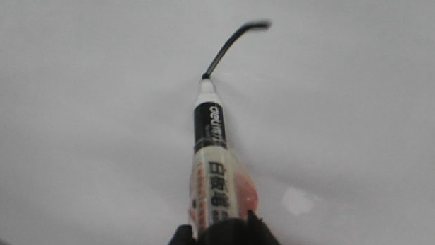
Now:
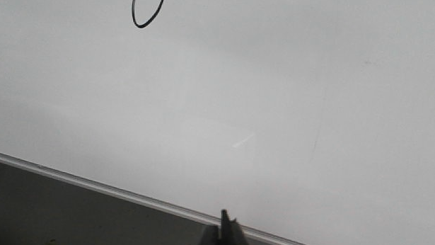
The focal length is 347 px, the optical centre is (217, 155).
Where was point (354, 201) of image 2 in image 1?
out of view
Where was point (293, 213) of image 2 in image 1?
out of view
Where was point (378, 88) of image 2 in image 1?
out of view
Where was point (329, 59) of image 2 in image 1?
out of view
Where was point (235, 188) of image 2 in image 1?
out of view
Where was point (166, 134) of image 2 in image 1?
out of view
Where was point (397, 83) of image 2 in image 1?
out of view
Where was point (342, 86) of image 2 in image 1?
out of view
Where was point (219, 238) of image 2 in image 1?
on the gripper
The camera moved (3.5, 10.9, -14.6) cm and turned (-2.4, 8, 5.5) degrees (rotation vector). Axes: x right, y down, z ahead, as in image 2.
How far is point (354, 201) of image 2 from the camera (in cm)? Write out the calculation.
Same point in image 1: out of view, so can't triangulate
Depth by eye ≈ 39.4 cm
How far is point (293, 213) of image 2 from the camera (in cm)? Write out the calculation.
Same point in image 1: out of view, so can't triangulate
Depth by eye ≈ 42.8 cm
